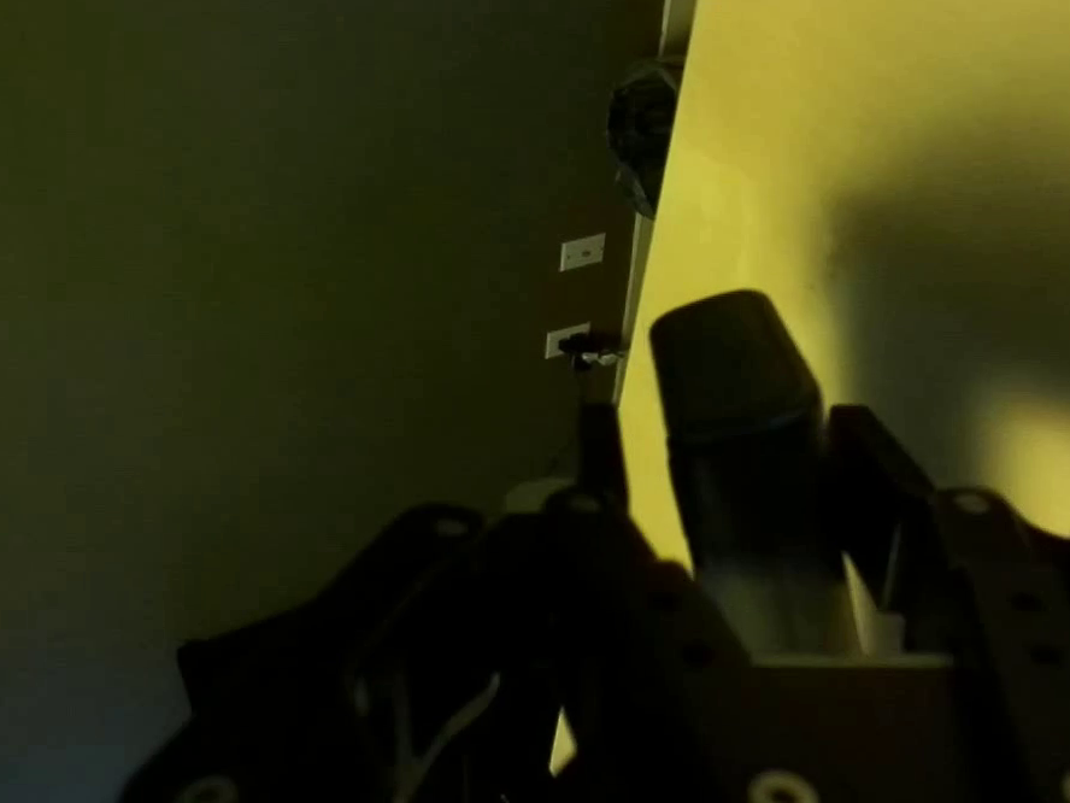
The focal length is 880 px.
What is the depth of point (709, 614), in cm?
9.5
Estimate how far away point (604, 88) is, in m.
1.744
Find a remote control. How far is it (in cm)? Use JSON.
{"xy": [742, 464], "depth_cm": 15.3}
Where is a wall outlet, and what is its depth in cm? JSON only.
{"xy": [568, 343], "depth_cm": 203.2}
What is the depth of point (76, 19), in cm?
126.5
